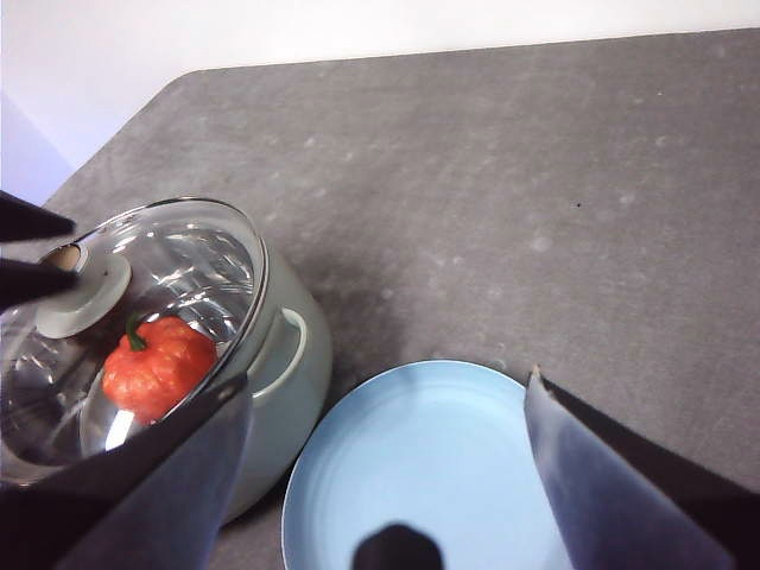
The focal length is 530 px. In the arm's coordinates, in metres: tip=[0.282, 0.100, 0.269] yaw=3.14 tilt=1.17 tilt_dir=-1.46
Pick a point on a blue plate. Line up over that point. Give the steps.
Blue plate: at (434, 469)
Where the gripper would land: below the picture
Offset right in the picture ≈ -0.030 m
Offset up in the picture ≈ 0.099 m
Picture right, in the arm's axes = (cos(yaw), sin(yaw)) = (cos(3.14), sin(3.14)) = (-1.000, 0.002)
Picture up, in the arm's axes = (-sin(yaw), cos(yaw)) = (-0.002, -1.000)
Move = offset right * picture right + offset up * picture up = -0.030 * (-1.000, 0.002) + 0.099 * (-0.002, -1.000) = (0.030, -0.099) m
Goal = tip + move = (0.282, 0.100) + (0.030, -0.099) = (0.312, 0.001) m
Distance to move = sqrt(0.030^2 + (-0.099)^2) = 0.103 m
Lined up already (within 0.02 m)? 0.103 >= 0.02, so no
